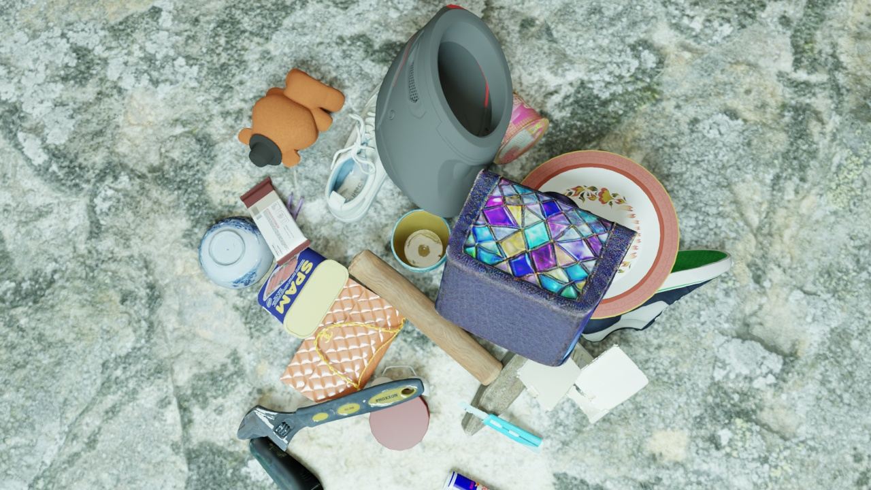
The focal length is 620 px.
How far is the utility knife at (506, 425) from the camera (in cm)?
86.1
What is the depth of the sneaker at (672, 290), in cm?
88.3
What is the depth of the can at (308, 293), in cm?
88.8
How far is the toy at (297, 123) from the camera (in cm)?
92.7
